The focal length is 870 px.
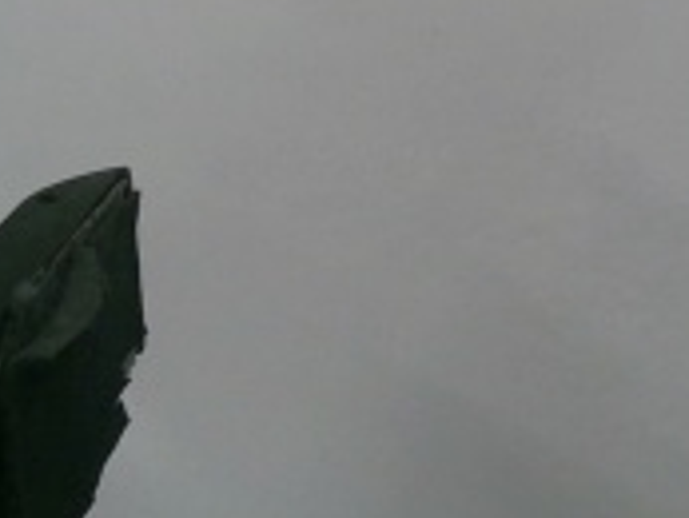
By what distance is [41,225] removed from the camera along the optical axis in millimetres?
84

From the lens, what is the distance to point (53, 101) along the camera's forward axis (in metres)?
0.193

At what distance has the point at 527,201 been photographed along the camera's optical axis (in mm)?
176

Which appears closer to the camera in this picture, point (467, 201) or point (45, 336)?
point (45, 336)

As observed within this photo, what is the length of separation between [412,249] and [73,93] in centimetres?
8.5

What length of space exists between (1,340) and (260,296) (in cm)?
10.3

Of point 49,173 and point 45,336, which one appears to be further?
point 49,173

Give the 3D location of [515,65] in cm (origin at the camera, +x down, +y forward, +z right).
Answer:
(-4.3, 19.0, 3.8)

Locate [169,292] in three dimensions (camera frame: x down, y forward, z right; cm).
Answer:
(0.6, 17.2, -3.4)

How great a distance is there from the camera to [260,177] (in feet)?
0.597

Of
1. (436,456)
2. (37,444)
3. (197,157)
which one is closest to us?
(37,444)

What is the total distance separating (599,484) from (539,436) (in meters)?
0.013

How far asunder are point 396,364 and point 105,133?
81mm

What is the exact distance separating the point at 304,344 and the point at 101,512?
46 millimetres

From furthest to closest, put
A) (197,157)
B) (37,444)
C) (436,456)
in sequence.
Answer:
(197,157)
(436,456)
(37,444)

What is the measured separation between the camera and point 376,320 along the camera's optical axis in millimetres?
167

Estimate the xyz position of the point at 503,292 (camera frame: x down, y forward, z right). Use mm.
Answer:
(6, 168, 31)

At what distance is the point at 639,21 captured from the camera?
7.60 inches

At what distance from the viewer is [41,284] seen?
0.245 feet

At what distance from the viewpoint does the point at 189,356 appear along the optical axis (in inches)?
6.56

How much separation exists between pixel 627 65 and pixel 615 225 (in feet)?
0.131

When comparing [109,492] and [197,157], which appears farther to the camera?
[197,157]

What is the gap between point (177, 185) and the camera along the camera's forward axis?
0.598ft
